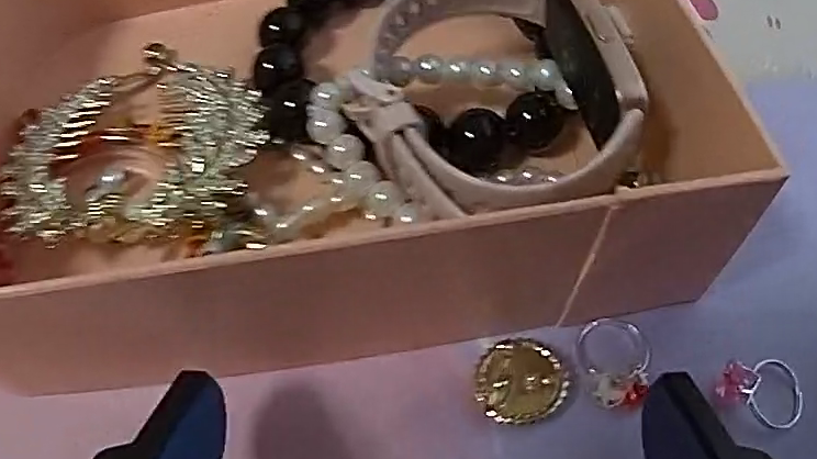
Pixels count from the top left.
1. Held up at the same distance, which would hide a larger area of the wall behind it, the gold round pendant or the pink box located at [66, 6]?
the pink box
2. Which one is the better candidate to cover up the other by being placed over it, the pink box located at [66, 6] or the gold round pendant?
the pink box
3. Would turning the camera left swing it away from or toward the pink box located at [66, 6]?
toward
